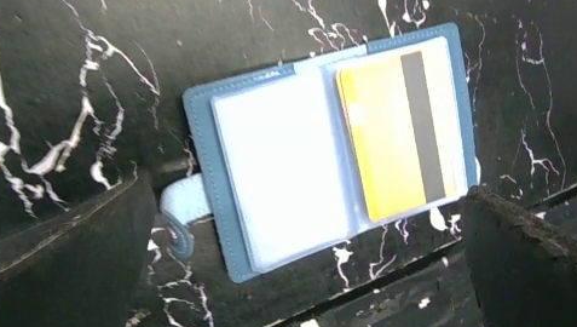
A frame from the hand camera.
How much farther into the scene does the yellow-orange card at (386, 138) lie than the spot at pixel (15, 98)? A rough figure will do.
It's 4 centimeters farther away.
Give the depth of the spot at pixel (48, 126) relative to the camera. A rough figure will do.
24 centimeters, roughly.
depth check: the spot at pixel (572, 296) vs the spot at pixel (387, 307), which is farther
The spot at pixel (387, 307), it's more distant.
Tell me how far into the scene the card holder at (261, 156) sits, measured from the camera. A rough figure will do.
About 26 centimeters.
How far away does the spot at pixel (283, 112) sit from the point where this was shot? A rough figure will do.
Close to 26 centimeters.
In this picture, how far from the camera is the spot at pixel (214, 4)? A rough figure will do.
Maybe 25 centimeters.
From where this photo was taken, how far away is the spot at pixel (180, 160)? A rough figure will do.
26 centimeters from the camera.
